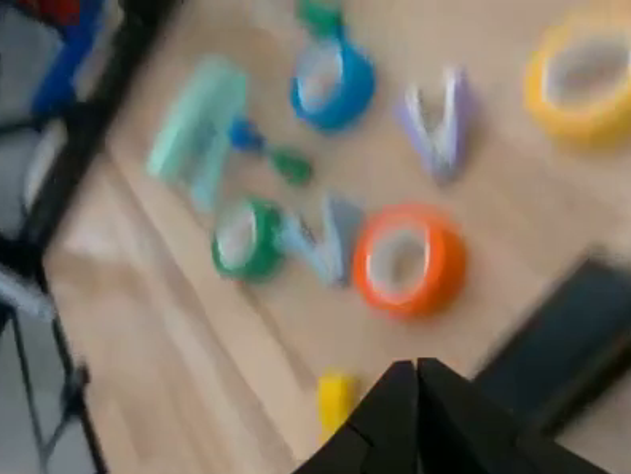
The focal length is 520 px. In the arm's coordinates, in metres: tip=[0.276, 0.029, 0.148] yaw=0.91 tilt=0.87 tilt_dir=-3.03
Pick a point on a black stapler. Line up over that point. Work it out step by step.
Black stapler: at (576, 345)
Going straight down, the gripper lands at: (580, 391)
Gap right in the picture: about 0.001 m
Gap up in the picture: about 0.017 m
Picture right, in the arm's axes = (cos(yaw), sin(yaw)) = (cos(0.91), sin(0.91)) = (0.614, 0.790)
Picture up, in the arm's axes = (-sin(yaw), cos(yaw)) = (-0.790, 0.614)
Move = gap right * picture right + gap up * picture up = 0.001 * (0.614, 0.790) + 0.017 * (-0.790, 0.614) = (-0.013, 0.011) m
New position = tip + move = (0.276, 0.029) + (-0.013, 0.011) = (0.263, 0.040) m
Length of the move = sqrt((-0.013)^2 + 0.011^2) = 0.017 m
Already lined up (within 0.02 m)? 0.017 < 0.02, so yes
